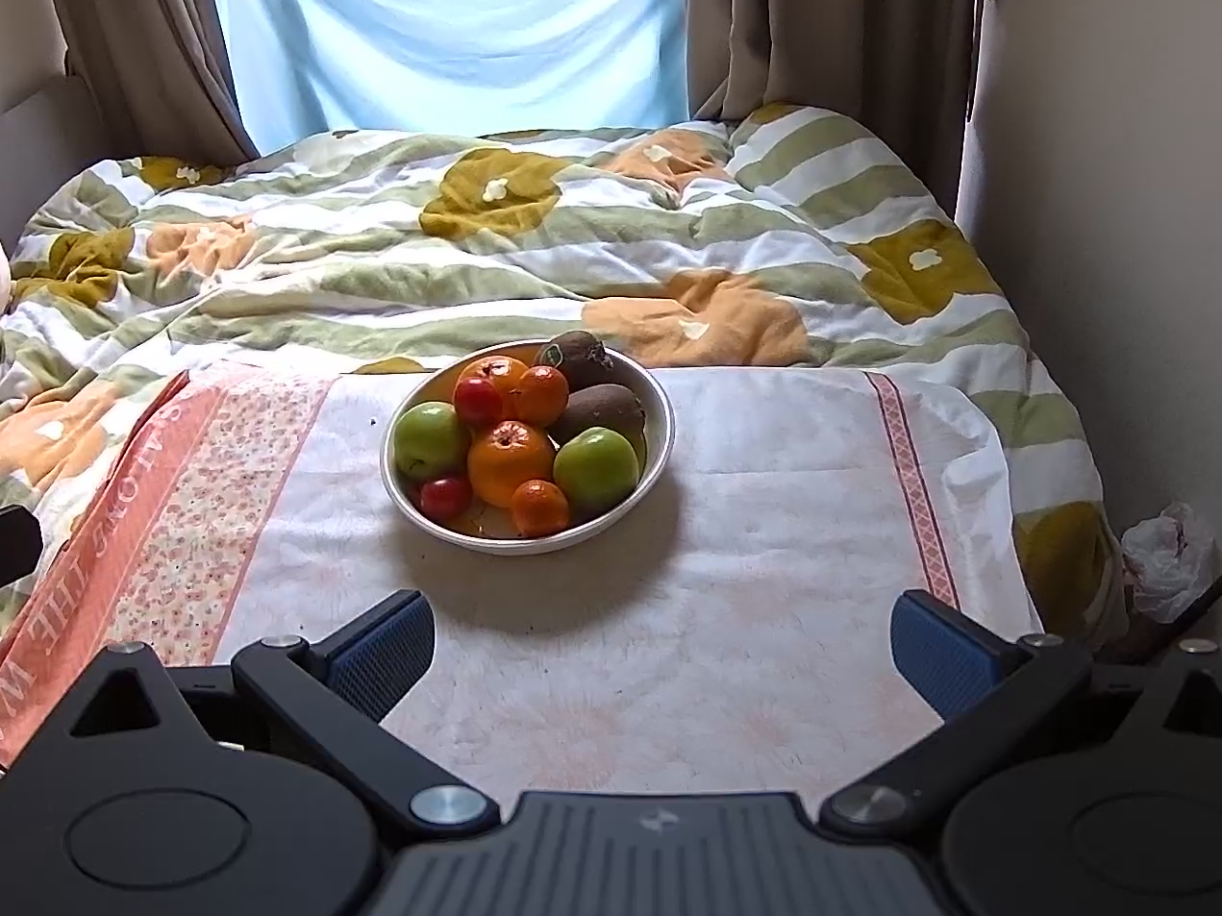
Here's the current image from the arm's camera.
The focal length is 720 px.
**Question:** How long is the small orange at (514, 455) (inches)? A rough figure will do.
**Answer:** 2 inches

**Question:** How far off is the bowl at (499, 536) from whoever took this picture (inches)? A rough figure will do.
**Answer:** 17 inches

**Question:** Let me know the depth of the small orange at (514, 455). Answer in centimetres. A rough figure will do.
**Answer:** 44 centimetres

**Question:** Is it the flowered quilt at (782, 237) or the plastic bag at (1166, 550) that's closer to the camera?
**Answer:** The plastic bag

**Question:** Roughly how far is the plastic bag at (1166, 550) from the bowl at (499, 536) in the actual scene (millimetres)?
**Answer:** 783 millimetres

